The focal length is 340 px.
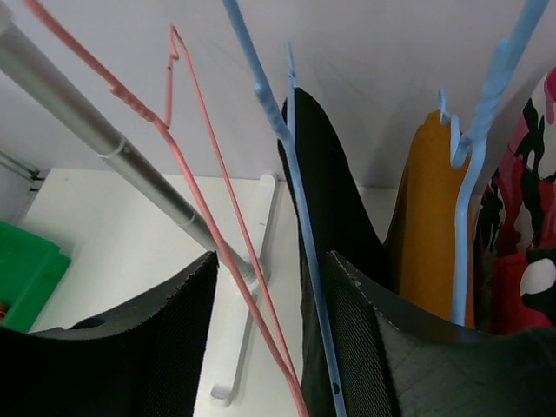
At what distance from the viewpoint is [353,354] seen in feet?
0.343

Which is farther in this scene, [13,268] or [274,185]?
[13,268]

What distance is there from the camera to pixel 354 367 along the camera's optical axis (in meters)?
0.103

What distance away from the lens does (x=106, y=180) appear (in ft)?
2.410

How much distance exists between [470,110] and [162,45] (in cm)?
35.8

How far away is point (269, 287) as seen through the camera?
54.1 centimetres

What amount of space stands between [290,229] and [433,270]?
36.1 centimetres

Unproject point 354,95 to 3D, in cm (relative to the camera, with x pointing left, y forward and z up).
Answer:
(-8.9, 39.8, 13.5)

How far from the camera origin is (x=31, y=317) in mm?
610

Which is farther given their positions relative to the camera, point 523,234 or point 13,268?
point 13,268

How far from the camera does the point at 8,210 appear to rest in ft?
2.641

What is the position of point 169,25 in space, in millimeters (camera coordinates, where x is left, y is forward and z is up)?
(116, 363, 200)

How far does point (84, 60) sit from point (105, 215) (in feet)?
1.162

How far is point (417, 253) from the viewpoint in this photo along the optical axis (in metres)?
0.237

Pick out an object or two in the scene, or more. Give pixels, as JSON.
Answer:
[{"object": "blue hanger", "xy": [295, 191]}, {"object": "empty pink hanger", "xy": [217, 200]}, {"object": "black trousers", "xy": [334, 191]}]

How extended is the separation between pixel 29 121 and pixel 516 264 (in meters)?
0.757

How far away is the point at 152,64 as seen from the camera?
0.422 m
